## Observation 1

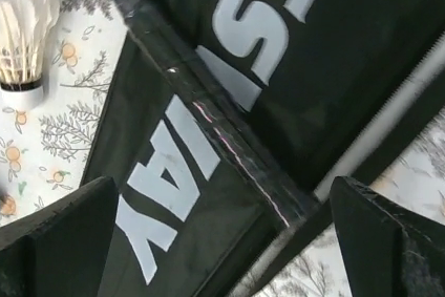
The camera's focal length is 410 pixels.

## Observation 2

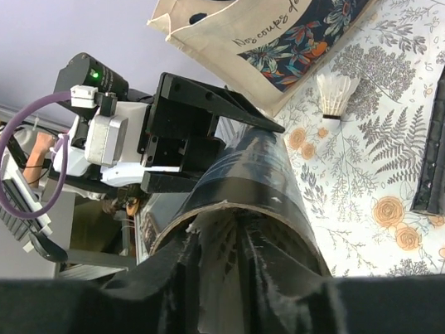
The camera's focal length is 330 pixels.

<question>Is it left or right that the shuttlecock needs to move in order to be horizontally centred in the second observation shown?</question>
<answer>left</answer>
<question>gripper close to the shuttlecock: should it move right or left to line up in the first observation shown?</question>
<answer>left</answer>
